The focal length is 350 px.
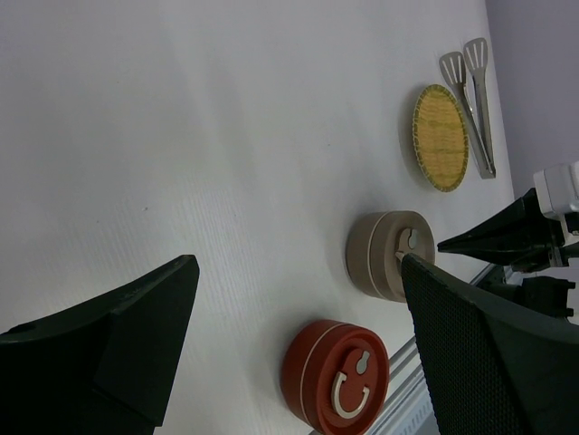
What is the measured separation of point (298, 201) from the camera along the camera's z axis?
16.00 inches

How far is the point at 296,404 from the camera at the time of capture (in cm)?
35.8

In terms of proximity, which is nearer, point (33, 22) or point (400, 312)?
point (33, 22)

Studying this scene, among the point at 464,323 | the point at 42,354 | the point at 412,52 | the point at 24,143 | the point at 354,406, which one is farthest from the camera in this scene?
the point at 412,52

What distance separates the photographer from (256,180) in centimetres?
37.1

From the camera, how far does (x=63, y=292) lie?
0.26 meters

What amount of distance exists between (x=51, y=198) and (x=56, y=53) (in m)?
0.11

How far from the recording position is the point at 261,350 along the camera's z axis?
36.9cm

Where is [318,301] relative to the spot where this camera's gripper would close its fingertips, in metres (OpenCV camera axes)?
(0.029, 0.080, 0.274)

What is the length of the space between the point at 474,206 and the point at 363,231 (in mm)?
372

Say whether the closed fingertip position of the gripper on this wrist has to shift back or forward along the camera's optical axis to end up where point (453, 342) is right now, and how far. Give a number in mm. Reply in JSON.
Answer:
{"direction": "back", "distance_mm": 50}

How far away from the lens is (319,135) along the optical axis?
0.43 metres

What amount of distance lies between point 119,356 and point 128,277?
0.726 ft

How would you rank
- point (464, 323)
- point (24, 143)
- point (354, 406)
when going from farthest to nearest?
point (354, 406) → point (24, 143) → point (464, 323)

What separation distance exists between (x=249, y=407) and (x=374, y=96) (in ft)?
1.40

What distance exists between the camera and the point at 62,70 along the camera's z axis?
26.2 centimetres

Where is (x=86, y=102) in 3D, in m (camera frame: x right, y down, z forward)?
(-0.162, -0.089, 0.272)

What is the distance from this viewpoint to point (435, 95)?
0.58 metres

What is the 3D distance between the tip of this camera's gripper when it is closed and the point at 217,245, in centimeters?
20.5

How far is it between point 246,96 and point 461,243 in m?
0.29

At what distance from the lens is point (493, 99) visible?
0.78 metres

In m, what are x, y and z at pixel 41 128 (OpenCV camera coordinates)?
(-0.183, -0.065, 0.253)

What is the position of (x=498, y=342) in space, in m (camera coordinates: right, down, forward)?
(0.045, 0.027, 0.077)

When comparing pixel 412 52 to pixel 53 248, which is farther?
pixel 412 52

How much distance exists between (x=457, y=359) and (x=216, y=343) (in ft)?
0.92

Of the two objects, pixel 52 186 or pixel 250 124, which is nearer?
pixel 52 186

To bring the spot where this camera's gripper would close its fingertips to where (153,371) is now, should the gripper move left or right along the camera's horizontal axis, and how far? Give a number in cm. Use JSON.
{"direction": "left", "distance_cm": 4.4}
